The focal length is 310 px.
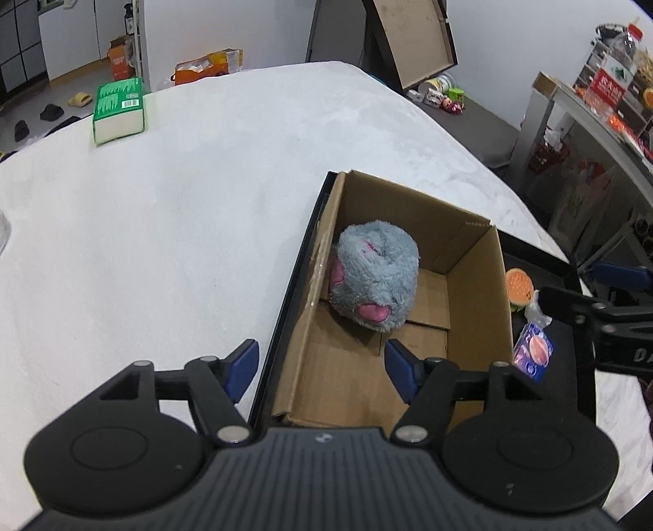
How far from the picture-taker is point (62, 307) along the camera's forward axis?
23.7 centimetres

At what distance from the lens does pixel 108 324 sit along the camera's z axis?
9.44 inches

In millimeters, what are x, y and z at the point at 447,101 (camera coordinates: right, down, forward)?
(351, -472, 692)

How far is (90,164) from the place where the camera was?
1.190 feet

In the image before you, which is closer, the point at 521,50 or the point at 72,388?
the point at 72,388

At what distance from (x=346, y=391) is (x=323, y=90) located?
0.57 m

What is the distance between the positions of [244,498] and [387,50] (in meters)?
0.83

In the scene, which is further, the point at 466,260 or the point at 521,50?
the point at 521,50

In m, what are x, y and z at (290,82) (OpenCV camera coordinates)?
(-0.066, -0.405, 0.559)

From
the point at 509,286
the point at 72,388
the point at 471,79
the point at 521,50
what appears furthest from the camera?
the point at 471,79

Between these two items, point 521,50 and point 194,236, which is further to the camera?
point 521,50

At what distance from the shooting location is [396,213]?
0.27m

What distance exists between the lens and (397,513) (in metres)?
0.04

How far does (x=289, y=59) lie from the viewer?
56.36 inches

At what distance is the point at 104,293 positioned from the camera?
25.7 cm

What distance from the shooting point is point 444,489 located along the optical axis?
0.134ft

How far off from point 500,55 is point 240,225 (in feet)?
3.27

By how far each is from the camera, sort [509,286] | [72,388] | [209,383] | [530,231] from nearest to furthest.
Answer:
[209,383], [72,388], [509,286], [530,231]

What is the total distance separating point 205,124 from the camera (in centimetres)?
43.9

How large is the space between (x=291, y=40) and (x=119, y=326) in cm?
172.6

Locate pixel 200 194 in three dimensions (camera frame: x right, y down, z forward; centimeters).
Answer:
(-15.1, -9.6, 34.9)

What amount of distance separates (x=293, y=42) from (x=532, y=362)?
5.907ft
